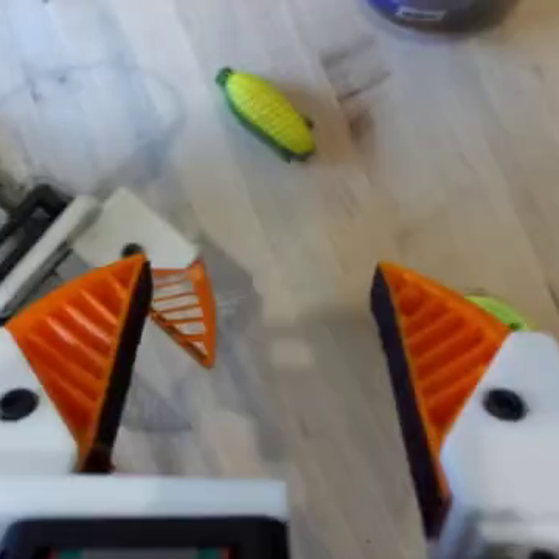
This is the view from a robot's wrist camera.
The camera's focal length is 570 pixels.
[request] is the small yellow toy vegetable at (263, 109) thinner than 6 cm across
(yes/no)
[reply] yes
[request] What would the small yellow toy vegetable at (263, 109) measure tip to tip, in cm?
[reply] 9.7
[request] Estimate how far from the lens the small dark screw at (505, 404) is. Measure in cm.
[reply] 12.8
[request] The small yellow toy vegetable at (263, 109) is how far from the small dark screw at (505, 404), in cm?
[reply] 34.8
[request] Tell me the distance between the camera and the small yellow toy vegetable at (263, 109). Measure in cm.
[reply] 43.6
